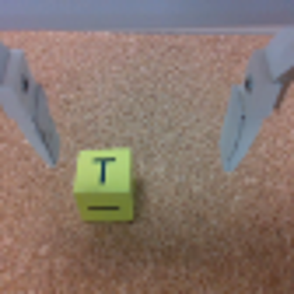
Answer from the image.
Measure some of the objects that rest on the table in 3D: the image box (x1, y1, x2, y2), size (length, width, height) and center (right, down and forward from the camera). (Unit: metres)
1. yellow letter cube: [74, 147, 133, 220], [0.036, 0.035, 0.033], [-0.026, 0.026, 0.241] m

